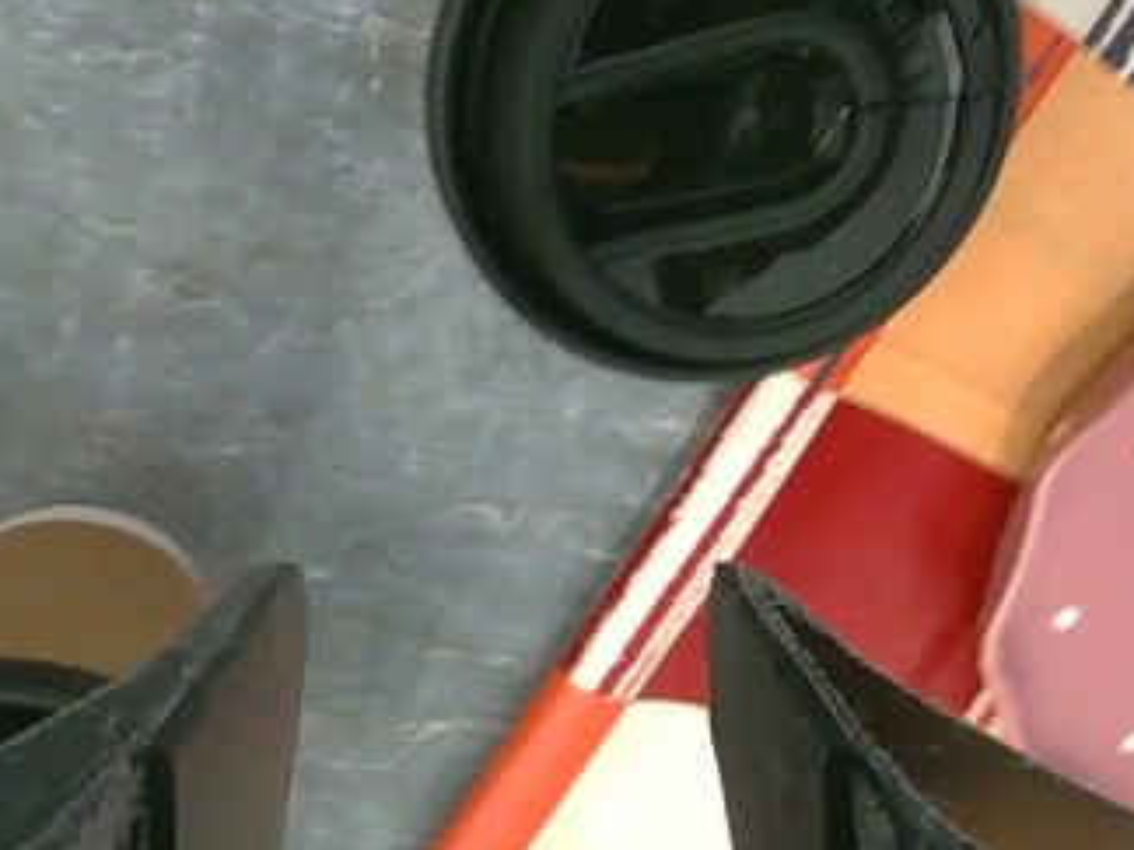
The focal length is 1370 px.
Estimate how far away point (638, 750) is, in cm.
35.9
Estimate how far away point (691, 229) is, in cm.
19.6
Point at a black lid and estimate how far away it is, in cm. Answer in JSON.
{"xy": [726, 57], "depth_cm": 18.7}
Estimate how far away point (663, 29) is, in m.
0.184
